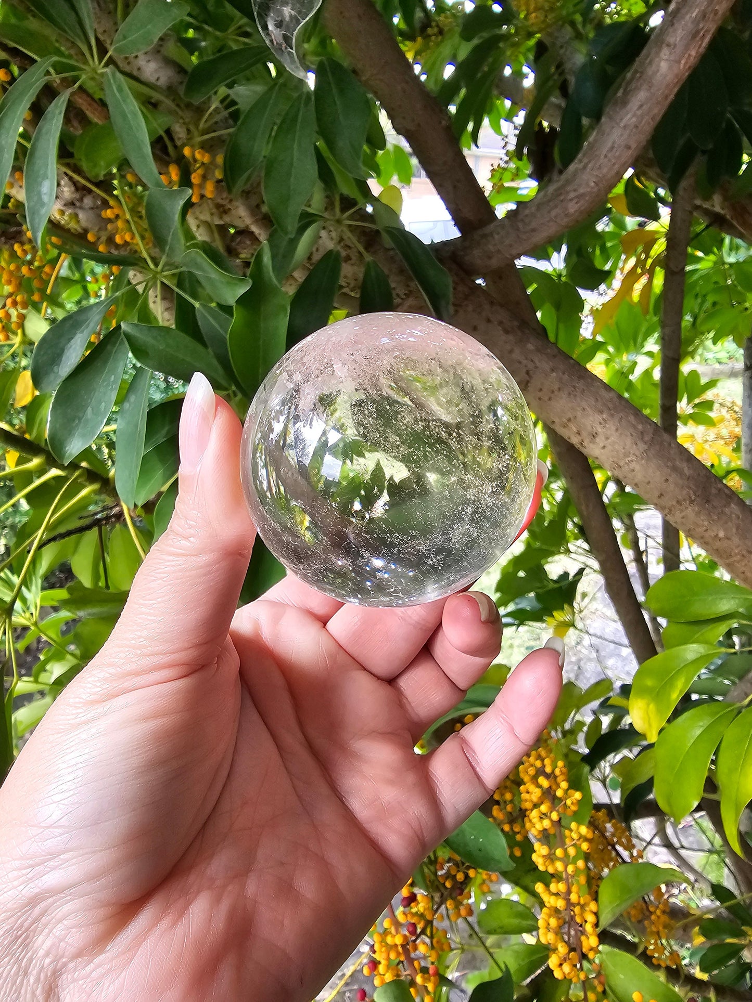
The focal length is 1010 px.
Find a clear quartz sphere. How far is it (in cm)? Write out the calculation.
Position in the image: (389, 459)
Endpoints: (251, 513), (525, 405)
Span in the image = √((525 - 251)² + (513 - 405)²) = 295 px
Real span ≈ 6.7 cm
Distance = focal length × real span / span in the image = 1010 × 6.7 / 295 = 22.9 cm
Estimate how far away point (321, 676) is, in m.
0.335
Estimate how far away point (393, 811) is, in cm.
31.9
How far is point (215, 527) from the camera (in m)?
0.240
